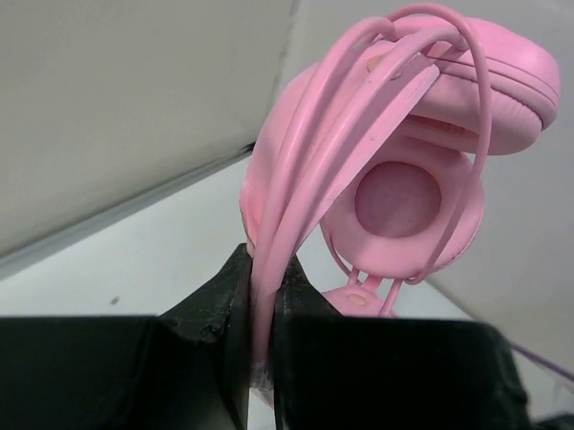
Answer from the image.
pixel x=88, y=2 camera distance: 47 centimeters.
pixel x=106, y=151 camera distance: 66 centimeters.
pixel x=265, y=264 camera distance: 10 centimeters.
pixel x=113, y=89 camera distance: 59 centimeters.
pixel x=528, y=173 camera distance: 62 centimeters.
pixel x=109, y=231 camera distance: 73 centimeters.
